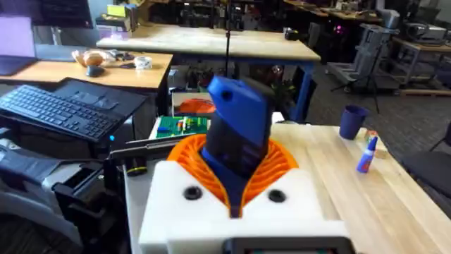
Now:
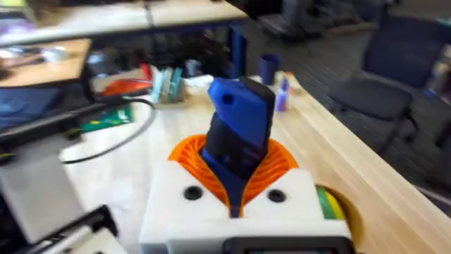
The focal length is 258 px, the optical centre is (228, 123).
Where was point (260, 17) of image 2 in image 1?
[330, 63]
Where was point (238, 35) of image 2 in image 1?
[306, 77]
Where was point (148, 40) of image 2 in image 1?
[219, 65]
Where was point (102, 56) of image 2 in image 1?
[175, 71]
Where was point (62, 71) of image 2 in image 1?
[146, 79]
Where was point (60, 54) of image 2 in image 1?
[148, 64]
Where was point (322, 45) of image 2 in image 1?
[392, 103]
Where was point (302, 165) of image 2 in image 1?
[387, 242]
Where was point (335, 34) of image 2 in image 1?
[409, 94]
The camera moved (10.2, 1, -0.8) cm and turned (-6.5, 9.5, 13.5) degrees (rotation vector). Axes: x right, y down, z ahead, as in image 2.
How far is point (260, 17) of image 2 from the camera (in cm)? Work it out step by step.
Match in image 1: (330, 63)
Lens distortion: small
Corrected for the turn = (330, 63) rotated by (6.5, -9.5, -13.5) degrees = (267, 18)
Parallax in x = 267 - 260 = 7 px, too small to triangulate
Depth by eye ~ 434.5 cm
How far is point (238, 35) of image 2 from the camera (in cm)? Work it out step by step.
Match in image 1: (306, 77)
Lens distortion: small
Corrected for the turn = (306, 77) rotated by (6.5, -9.5, -13.5) degrees = (247, 36)
Parallax in x = 247 - 238 = 9 px, too small to triangulate
Depth by eye ~ 243.7 cm
